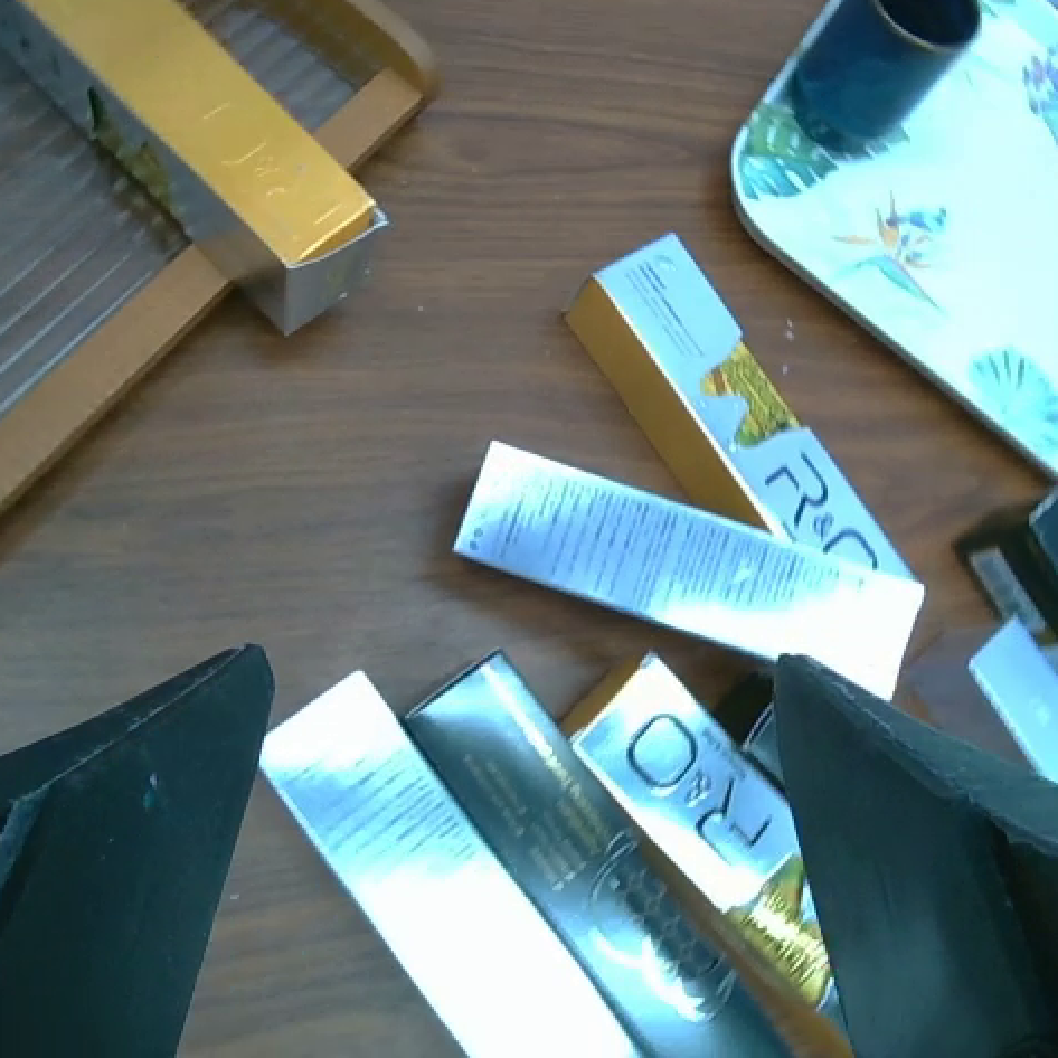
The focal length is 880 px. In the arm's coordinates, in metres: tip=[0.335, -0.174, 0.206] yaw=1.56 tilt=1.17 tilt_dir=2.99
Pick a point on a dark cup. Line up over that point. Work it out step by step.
Dark cup: pixel (893, 39)
Spot straight below the gripper: (393, 738)
Gap right in the picture: about 0.207 m
Gap up in the picture: about 0.318 m
Picture right, in the arm's axes = (cos(yaw), sin(yaw)) = (cos(1.56), sin(1.56)) = (0.011, 1.000)
Picture up, in the arm's axes = (-sin(yaw), cos(yaw)) = (-1.000, 0.011)
Move = gap right * picture right + gap up * picture up = 0.207 * (0.011, 1.000) + 0.318 * (-1.000, 0.011) = (-0.316, 0.210) m
New position = tip + move = (0.335, -0.174) + (-0.316, 0.210) = (0.019, 0.036) m
Length of the move = sqrt((-0.316)^2 + 0.210^2) = 0.379 m
Lined up before the move (within 0.02 m)? 0.379 >= 0.02, so no
